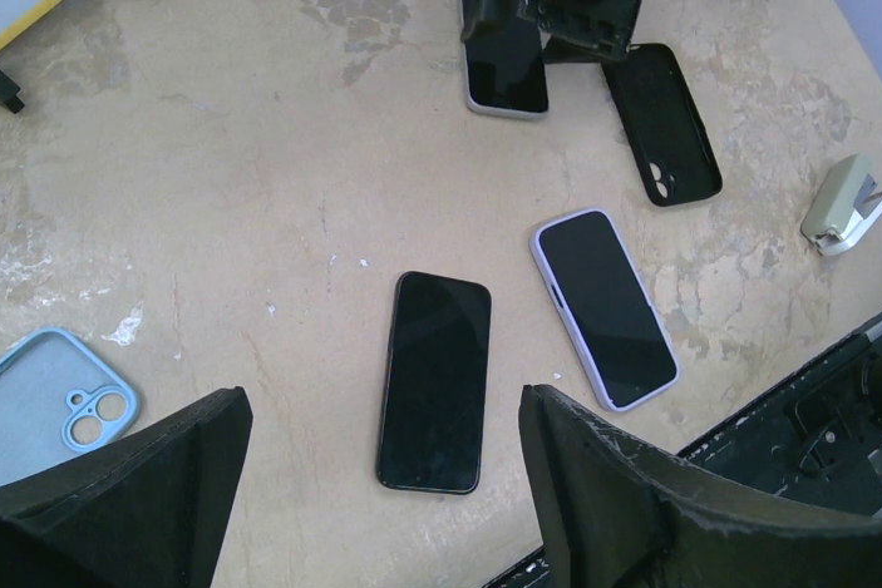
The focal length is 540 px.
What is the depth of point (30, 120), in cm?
33.7
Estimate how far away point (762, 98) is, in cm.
52.5
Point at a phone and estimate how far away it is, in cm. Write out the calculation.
Pixel: (441, 314)
Edges: (426, 491), (444, 277)
Size in the image = sqrt((444 - 426)^2 + (491 - 277)^2) = 215 px
Actual size: about 14.5 cm
Depth = focal length * actual size / size in the image = 540 * 14.5 / 215 = 36.4 cm
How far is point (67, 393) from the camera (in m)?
0.31
